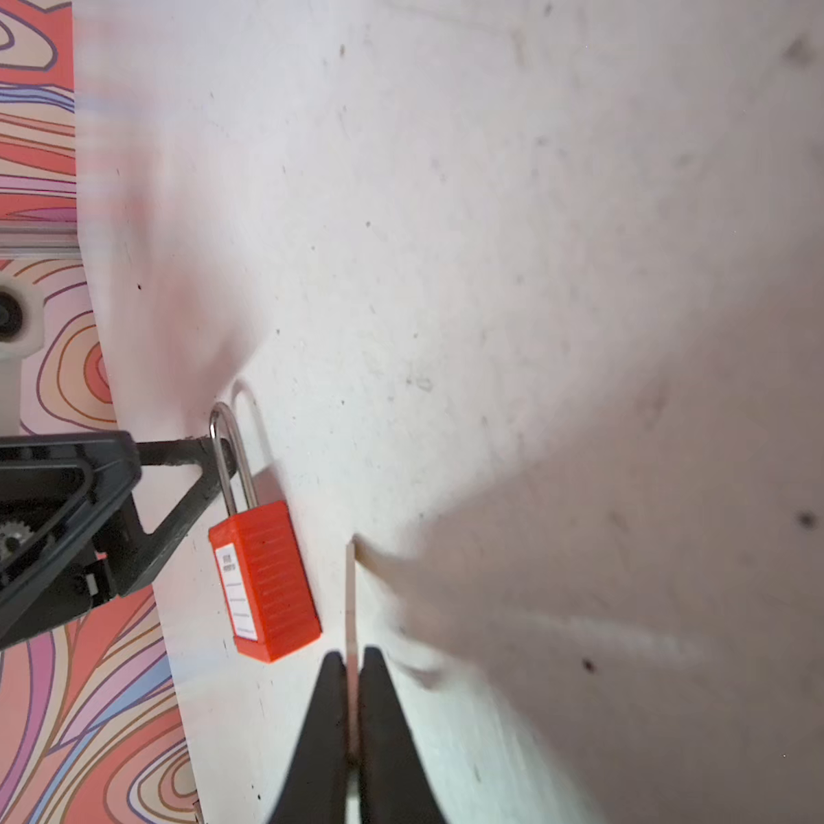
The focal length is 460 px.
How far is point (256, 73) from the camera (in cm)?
12.8
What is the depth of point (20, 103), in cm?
47.9
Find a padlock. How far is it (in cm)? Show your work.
Position in the image: (260, 568)
Edges: (215, 405), (283, 655)
Size in the image = √((283 − 215)² + (655 − 405)²) = 259 px
Physical size ≈ 9.2 cm
Depth = focal length × physical size ÷ size in the image = 460 × 9.2 ÷ 259 = 16.3 cm
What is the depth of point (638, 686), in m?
0.07
